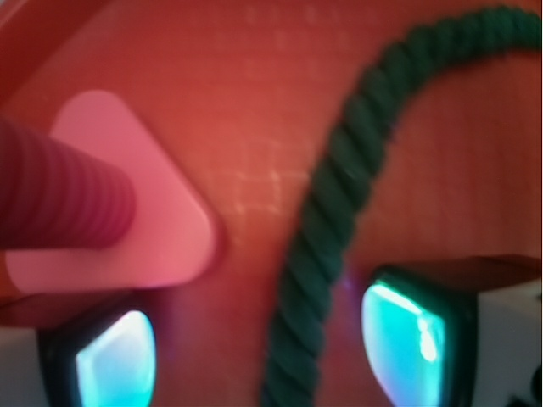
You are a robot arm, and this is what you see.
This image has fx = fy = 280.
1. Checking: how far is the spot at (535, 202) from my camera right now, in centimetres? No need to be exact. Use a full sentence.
The z-distance from the camera to the spot at (535, 202) is 7 centimetres.
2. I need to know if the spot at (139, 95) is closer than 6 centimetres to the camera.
no
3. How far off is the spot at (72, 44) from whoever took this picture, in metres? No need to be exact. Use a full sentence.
In camera coordinates, the spot at (72, 44) has a depth of 0.08 metres.
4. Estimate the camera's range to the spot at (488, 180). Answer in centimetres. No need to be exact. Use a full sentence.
Seen from the camera, the spot at (488, 180) lies at a depth of 7 centimetres.
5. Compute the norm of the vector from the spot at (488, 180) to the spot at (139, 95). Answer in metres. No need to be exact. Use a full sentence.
The segment joining the spot at (488, 180) and the spot at (139, 95) has a length of 0.10 metres.
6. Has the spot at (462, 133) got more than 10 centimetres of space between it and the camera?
no
